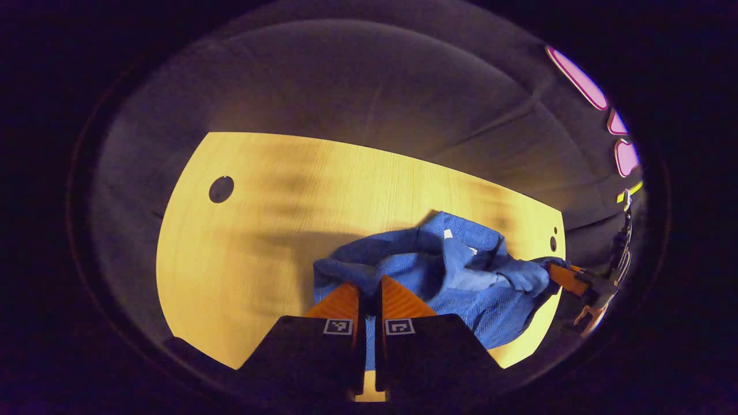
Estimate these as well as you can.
Q: how much further back is the spot at pixel 386,310 compared to the spot at pixel 408,330
Options: 1.0 centimeters | 2.1 centimeters
A: 2.1 centimeters
Q: how much further back is the spot at pixel 391,296 compared to the spot at pixel 359,332
Options: 3.1 centimeters | 1.9 centimeters
A: 3.1 centimeters
Q: how much further back is the spot at pixel 469,224 compared to the spot at pixel 425,342
Options: 14.5 centimeters | 20.8 centimeters
A: 20.8 centimeters
